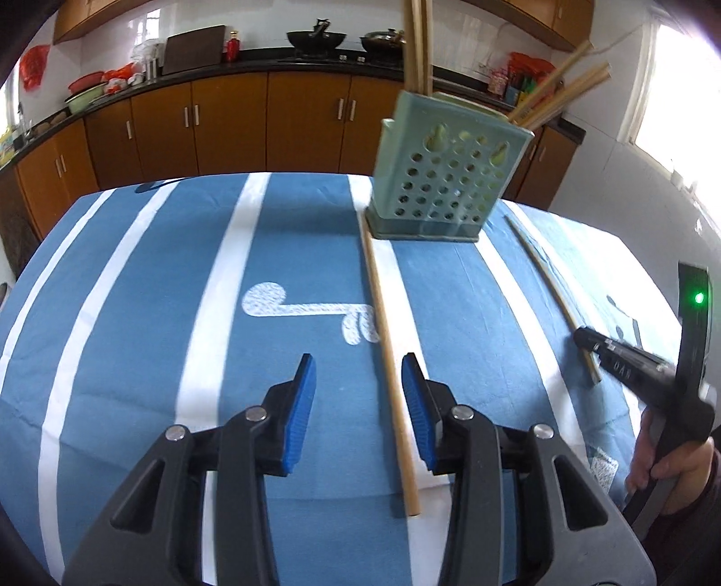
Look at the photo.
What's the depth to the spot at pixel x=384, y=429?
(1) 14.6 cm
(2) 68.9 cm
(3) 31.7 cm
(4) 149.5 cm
1

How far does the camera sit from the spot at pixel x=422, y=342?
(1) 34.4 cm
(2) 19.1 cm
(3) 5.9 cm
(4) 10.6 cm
2

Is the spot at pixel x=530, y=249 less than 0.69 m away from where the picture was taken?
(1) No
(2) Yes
2

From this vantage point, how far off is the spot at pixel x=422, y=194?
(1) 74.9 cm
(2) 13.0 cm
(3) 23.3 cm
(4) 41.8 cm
3

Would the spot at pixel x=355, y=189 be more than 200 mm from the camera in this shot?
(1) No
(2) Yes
2

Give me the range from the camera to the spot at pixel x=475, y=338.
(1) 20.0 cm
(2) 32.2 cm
1

